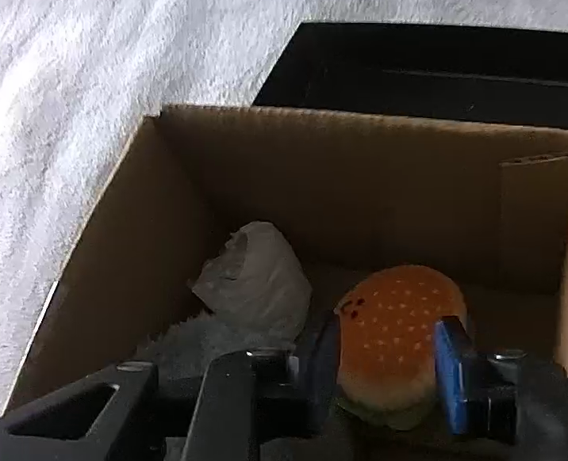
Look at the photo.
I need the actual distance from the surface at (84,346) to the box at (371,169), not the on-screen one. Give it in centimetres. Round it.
roughly 10 centimetres

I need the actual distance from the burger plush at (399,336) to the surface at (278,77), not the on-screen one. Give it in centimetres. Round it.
roughly 15 centimetres

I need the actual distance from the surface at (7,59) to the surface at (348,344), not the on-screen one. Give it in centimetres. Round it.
roughly 43 centimetres

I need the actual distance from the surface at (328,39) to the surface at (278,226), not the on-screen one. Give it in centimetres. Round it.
roughly 12 centimetres

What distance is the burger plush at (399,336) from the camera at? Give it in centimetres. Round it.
It's 18 centimetres away.

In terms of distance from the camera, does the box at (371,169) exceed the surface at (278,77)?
No

